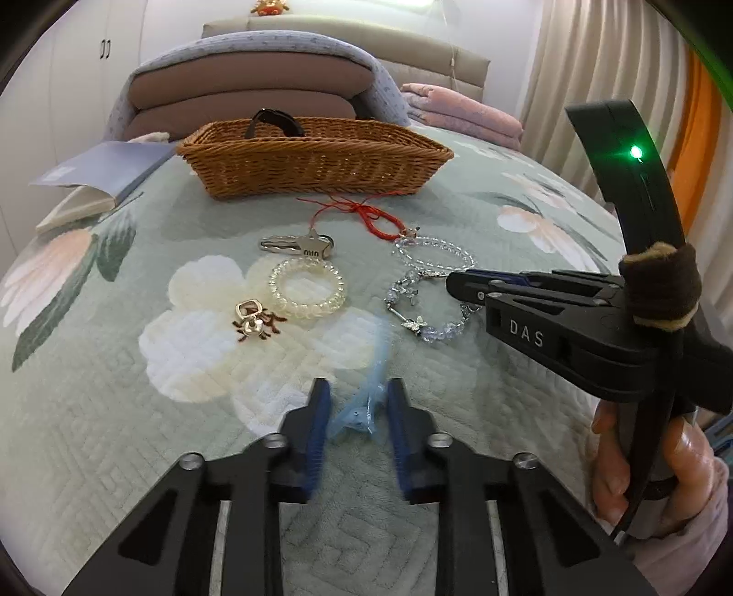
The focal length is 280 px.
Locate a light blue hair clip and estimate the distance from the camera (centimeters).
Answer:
(362, 408), 11.8 centimeters

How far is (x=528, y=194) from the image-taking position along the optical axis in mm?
461

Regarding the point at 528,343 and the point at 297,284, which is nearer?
the point at 528,343

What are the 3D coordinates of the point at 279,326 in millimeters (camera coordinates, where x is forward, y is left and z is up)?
(147, 43, -7)

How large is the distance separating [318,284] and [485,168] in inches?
22.74

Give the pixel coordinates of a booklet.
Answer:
(96,172)

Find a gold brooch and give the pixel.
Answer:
[252,318]

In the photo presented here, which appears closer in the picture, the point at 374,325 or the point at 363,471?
the point at 363,471

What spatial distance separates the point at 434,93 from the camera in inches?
38.59

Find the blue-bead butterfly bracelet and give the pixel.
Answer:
(414, 305)

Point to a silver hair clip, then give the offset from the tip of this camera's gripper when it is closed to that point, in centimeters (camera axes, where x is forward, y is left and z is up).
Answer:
(298, 245), offset (6.1, 4.4, 8.3)

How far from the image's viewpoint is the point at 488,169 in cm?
54.1

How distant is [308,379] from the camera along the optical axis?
0.420 ft

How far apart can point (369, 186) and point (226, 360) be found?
231 millimetres

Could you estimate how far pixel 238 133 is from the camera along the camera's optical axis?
1.006ft

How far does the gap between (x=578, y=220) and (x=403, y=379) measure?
0.586 metres

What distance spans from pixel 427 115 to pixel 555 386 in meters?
1.357

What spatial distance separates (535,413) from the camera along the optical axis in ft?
0.422

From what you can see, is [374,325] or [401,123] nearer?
[374,325]

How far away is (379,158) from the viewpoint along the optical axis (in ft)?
0.789

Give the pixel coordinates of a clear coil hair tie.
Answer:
[307,286]

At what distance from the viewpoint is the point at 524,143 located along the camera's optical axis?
66.33 inches

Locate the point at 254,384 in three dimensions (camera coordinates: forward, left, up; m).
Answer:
(0.121, 0.049, -0.033)
